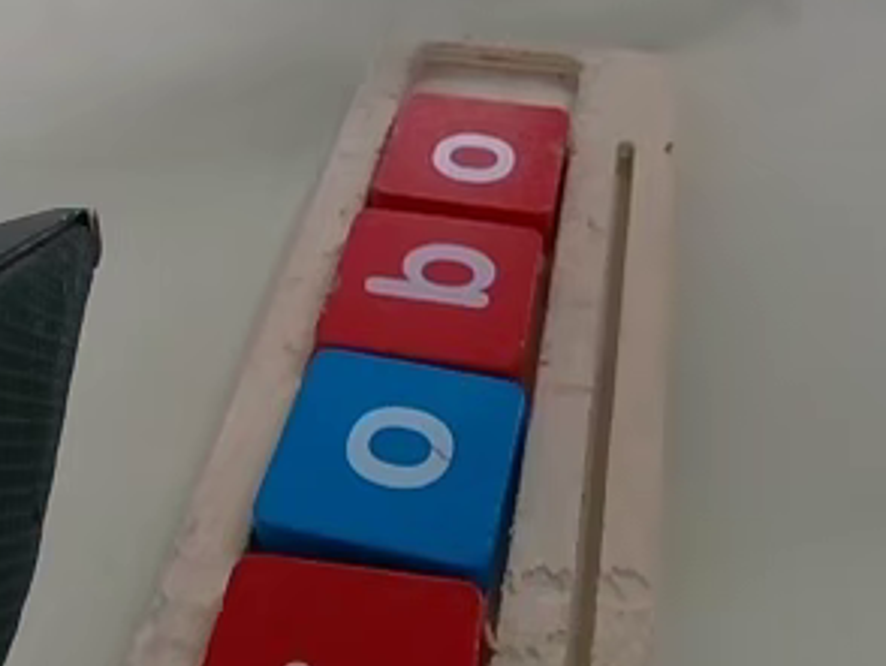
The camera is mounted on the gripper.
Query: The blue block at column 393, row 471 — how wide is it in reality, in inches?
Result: 1.2in
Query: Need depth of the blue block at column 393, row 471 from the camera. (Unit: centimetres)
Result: 15.5cm
